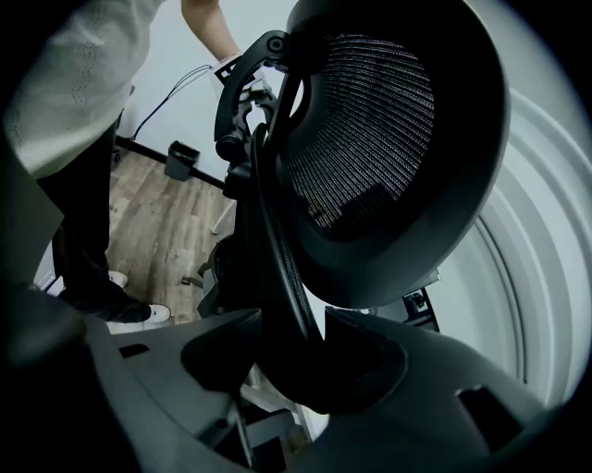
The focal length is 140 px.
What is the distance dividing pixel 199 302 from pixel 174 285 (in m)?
0.20

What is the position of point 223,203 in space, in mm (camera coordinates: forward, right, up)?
(1374, -776, 362)

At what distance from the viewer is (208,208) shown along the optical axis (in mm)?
1199

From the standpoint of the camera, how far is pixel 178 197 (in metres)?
0.98

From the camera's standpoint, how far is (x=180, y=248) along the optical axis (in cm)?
85.0

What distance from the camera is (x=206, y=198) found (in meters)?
1.23

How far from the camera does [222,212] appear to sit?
1314mm

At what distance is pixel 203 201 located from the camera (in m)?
1.19

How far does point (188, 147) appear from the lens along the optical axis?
96.8 centimetres

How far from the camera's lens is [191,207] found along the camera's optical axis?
105.8 cm

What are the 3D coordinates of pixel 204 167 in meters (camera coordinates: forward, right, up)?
(1.216, -0.948, 0.729)

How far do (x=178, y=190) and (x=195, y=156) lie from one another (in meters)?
0.35

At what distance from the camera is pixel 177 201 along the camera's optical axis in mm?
958

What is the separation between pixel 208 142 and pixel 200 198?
1.745ft

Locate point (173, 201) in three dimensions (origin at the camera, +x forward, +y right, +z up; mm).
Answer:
(931, -1026, 300)
